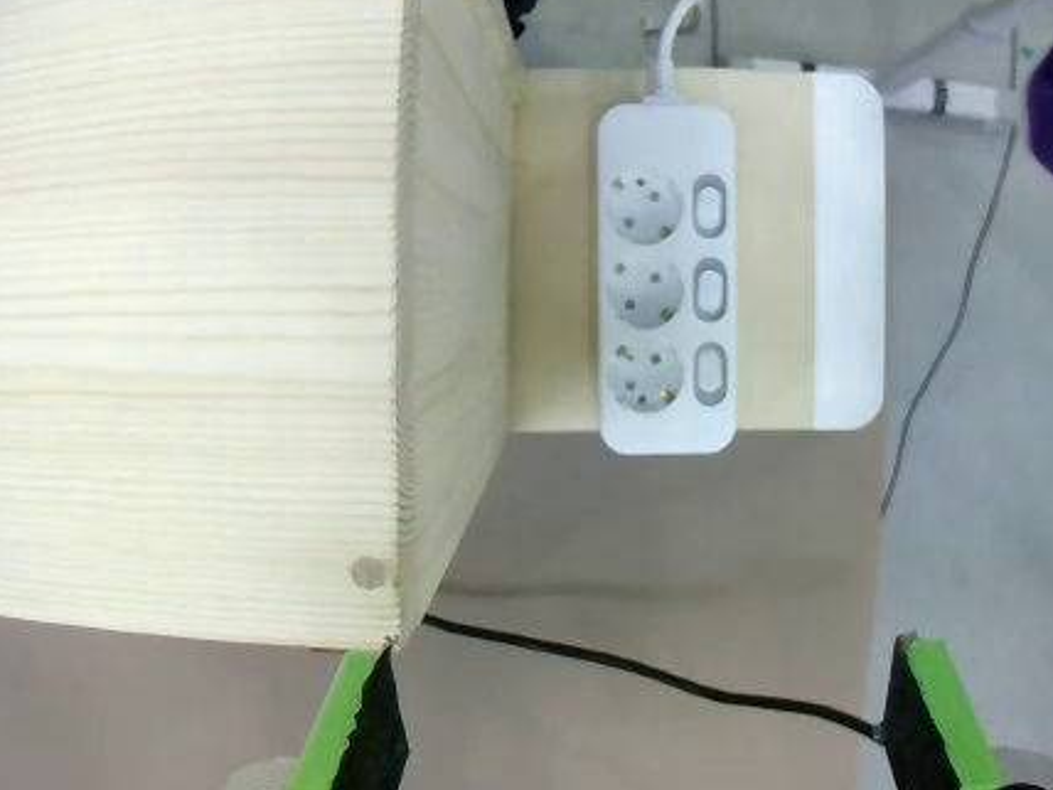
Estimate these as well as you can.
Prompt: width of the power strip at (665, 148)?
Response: Approx. 0.068 m

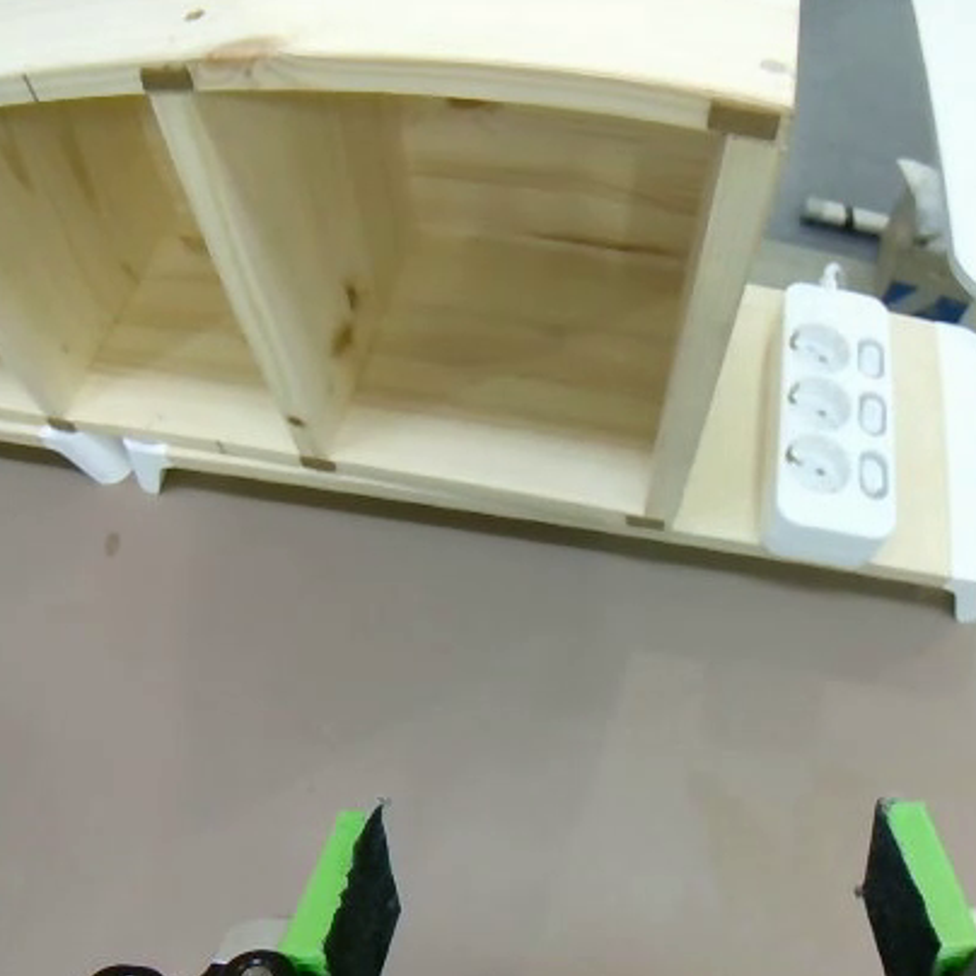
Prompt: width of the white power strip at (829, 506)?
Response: Approx. 0.072 m

